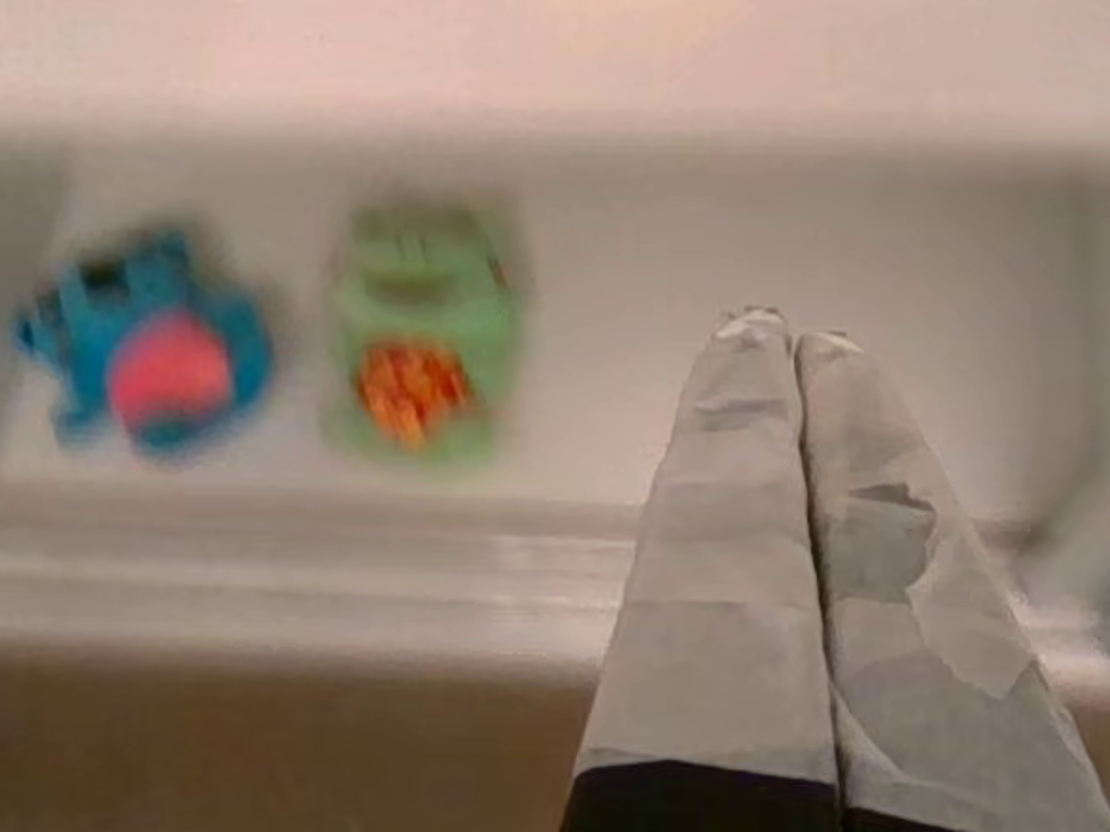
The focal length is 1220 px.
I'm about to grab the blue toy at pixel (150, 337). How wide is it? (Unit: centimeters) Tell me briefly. The real-world width of the blue toy at pixel (150, 337) is close to 12.9 centimeters.
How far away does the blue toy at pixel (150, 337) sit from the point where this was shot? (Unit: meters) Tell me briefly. The depth of the blue toy at pixel (150, 337) is 0.781 meters.
